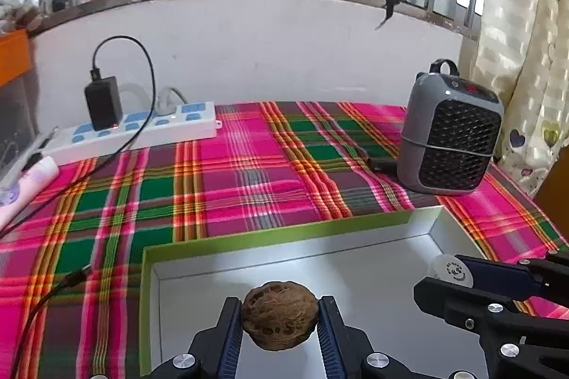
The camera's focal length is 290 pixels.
Operator: Estimate the walnut at pixel (280, 311)'s real width, not how big it looks in the image. [cm] No need to be exact.
Robot: approx. 3 cm
Operator: Of the white power strip at pixel (76, 144) and the walnut at pixel (280, 311), which has the smaller depth?
Robot: the walnut
Operator: Based on this photo, what's the distance between the walnut at pixel (280, 311) and the white power strip at pixel (76, 144) in cm? No need to be exact.
Robot: approx. 36 cm
